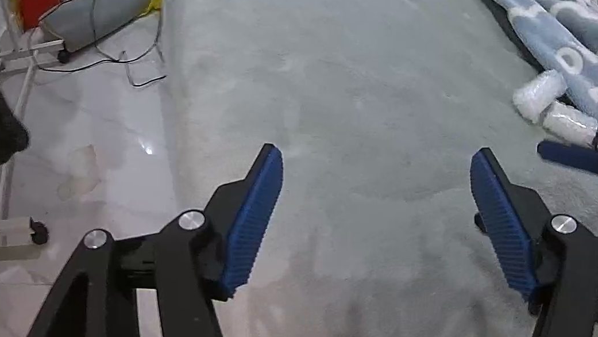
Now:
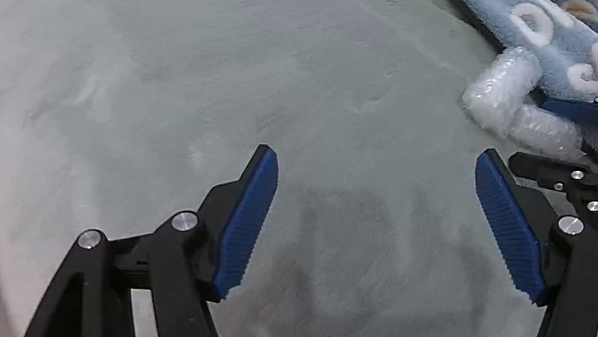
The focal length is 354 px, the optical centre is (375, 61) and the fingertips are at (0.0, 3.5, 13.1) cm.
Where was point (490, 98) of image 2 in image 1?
[530, 97]
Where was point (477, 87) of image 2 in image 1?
[521, 91]
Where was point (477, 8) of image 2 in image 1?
[533, 50]
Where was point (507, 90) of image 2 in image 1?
[543, 94]
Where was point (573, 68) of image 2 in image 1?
[593, 89]
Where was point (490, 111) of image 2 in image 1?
[529, 106]
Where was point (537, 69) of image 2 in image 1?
[564, 83]
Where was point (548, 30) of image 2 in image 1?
[580, 65]
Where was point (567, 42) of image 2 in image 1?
[591, 73]
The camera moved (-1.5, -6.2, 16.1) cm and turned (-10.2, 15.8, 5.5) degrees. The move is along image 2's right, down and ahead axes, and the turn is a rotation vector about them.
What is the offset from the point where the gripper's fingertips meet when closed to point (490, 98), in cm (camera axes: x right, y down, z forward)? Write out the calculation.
Same point in image 1: (530, 97)
Lens distortion: small
Without the rotation = (530, 97) rotated by (10.2, -15.8, -5.5) degrees = (423, 24)
Shift in y = 24 - 98 = -74 px
Pixels from centre = 24 - 61 = -37 px
Depth = (focal length * move down - pixels from centre * move ahead) / shift = (354 * (-6.2) - (-37) * 16.1) / (-74) = (-2194.8 - (-595.7)) / (-74) = -1599.1 / (-74) = 21.6 cm
Right of the camera ≈ 7.2 cm
Down from the camera ≈ 2.3 cm
Offset = (right, down, depth) - fingertips = (7.2, 2.3, 21.6) - (0.0, 3.5, 13.1) = (7.2, -1.2, 8.5) cm
Is that point where the fingertips would close? no
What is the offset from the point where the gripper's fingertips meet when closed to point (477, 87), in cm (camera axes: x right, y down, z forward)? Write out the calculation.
Same point in image 1: (521, 91)
Lens distortion: small
Without the rotation = (521, 91) rotated by (10.2, -15.8, -5.5) degrees = (415, 19)
Shift in y = 19 - 87 = -68 px
Pixels from centre = 19 - 61 = -42 px
Depth = (focal length * move down - pixels from centre * move ahead) / shift = (354 * (-6.2) - (-42) * 16.1) / (-68) = (-2194.8 - (-676.2)) / (-68) = -1518.6 / (-68) = 22.3 cm
Right of the camera = (x - centre x) * depth / focal length = (477 - 375) * 22.3 / 354 = 6.4 cm
Down from the camera = (y - centre y) * depth / focal length = (87 - 61) * 22.3 / 354 = 1.6 cm
Offset = (right, down, depth) - fingertips = (6.4, 1.6, 22.3) - (0.0, 3.5, 13.1) = (6.4, -1.9, 9.2) cm
Is that point where the fingertips would close? no
